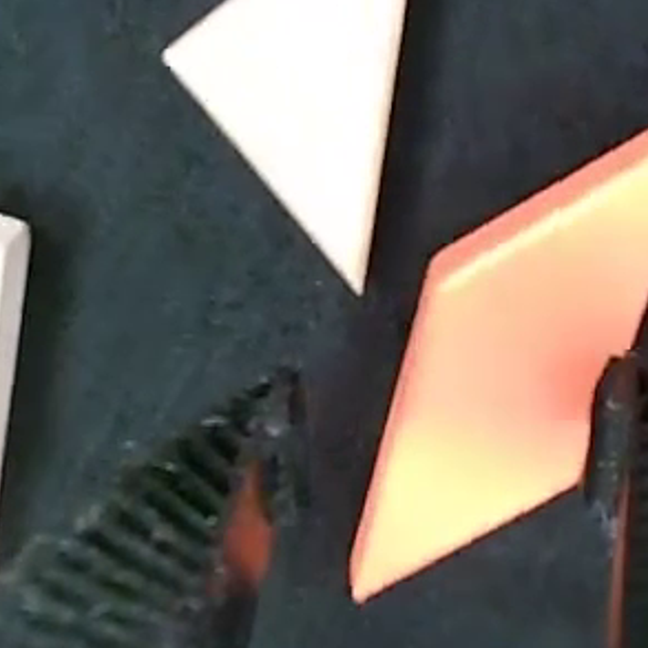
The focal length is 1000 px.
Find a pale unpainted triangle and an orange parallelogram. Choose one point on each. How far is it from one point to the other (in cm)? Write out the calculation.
Pale unpainted triangle: at (290, 63), depth ≈ 11.1 cm
Orange parallelogram: at (538, 295), depth ≈ 12.2 cm
Gap across the image ≈ 3.9 cm
Depth gap = 12.2 - 11.1 = 1.1 cm
Straight-line distance = √(gap across the image² + depth gap²) = √(3.9² + 1.1²) = 4.1 cm
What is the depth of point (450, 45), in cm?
11.9
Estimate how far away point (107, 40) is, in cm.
11.8
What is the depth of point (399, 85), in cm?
12.0
